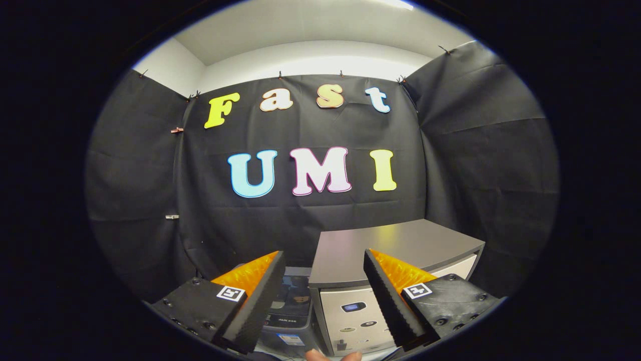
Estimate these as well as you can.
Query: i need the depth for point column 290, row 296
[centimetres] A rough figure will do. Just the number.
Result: 44
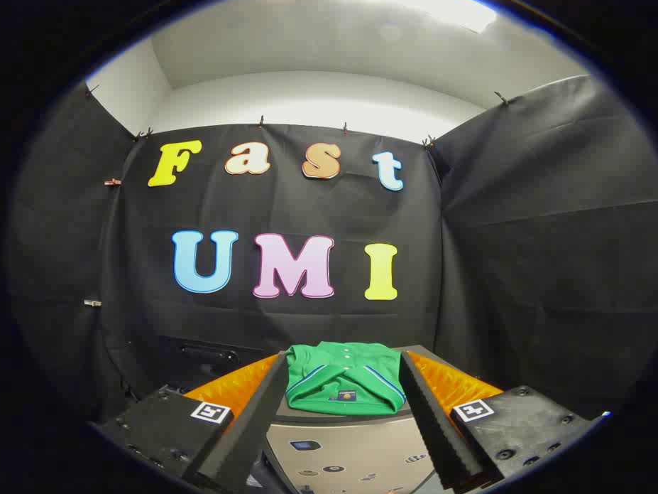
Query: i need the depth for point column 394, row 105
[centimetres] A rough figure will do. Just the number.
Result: 147
